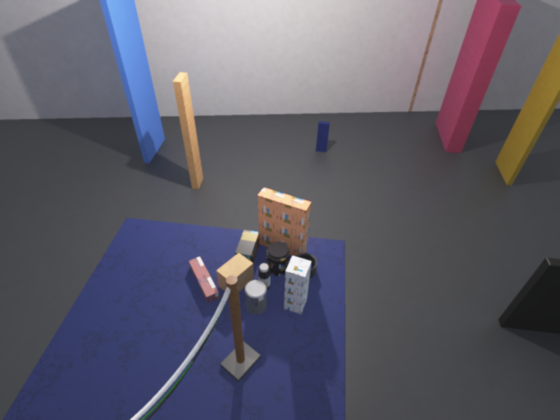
Question: Tell me which of the spot at (552,363) and the box at (236,269) is more distant from the lens.
Answer: the spot at (552,363)

Question: I want to know how far the bottle at (264,275) is from the camera.
Answer: about 1.34 metres

Question: Depth reading at the spot at (271,260)?
Answer: about 1.39 metres

Question: distance from camera to the jar at (277,258)?
Answer: about 1.38 metres

Question: How far off is the spot at (292,351) from whoever took this picture?
Answer: about 1.23 metres

